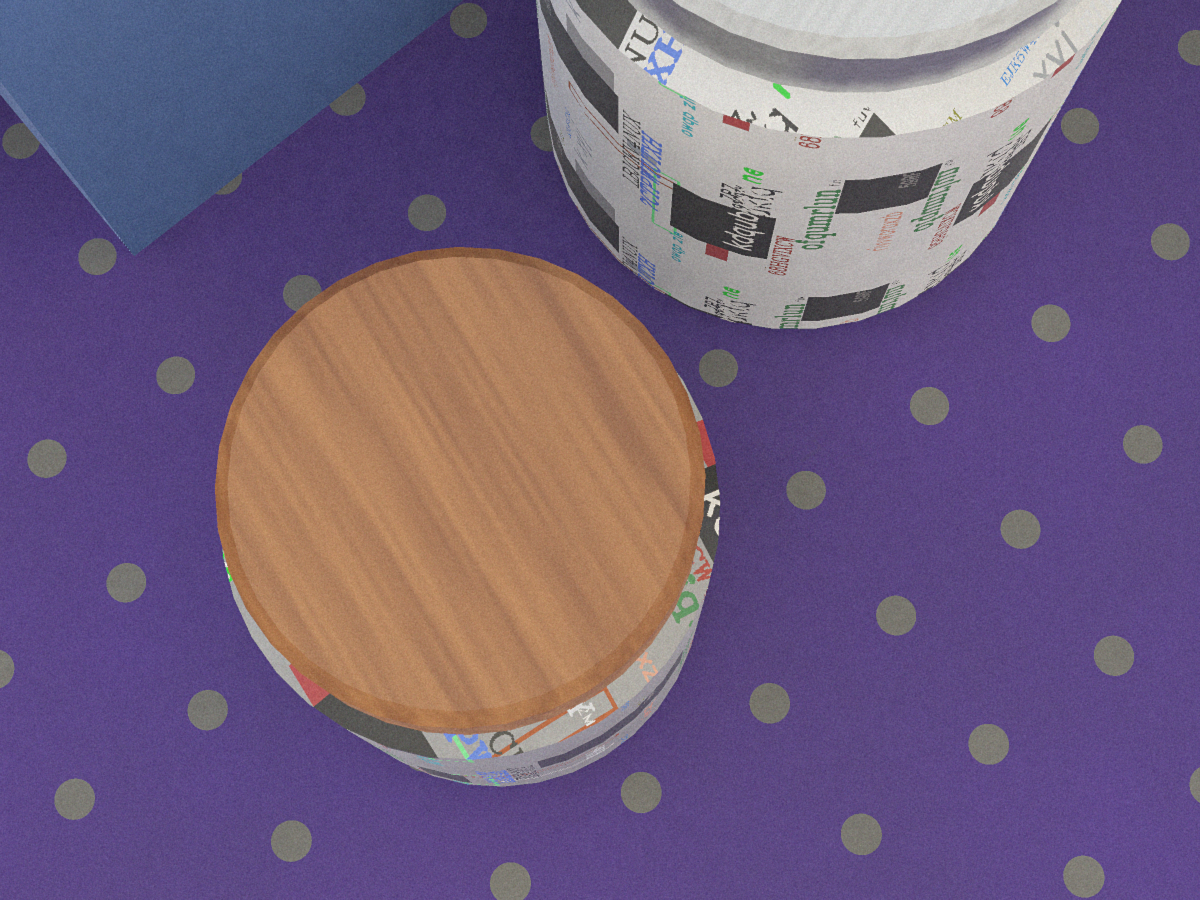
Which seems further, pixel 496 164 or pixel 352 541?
pixel 496 164

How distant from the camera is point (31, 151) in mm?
379

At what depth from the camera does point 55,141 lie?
31.9 centimetres

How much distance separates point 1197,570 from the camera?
1.183ft

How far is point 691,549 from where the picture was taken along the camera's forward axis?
264 mm

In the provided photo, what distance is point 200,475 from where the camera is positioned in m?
0.366

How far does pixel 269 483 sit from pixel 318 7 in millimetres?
112

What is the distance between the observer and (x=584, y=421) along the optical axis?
0.266 meters

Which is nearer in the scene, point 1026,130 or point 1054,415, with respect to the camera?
point 1026,130

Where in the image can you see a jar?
(470,513)

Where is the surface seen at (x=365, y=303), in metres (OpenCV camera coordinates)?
(-0.031, -0.019, 0.270)

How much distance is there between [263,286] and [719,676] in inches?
4.26

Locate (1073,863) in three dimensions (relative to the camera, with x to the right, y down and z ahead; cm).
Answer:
(8.1, 7.0, 35.0)

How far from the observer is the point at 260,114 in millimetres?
363

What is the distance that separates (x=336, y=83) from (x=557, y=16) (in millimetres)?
92

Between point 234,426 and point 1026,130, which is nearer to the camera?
point 234,426

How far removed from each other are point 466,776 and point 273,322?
0.097 m

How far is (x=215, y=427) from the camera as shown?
1.207 ft
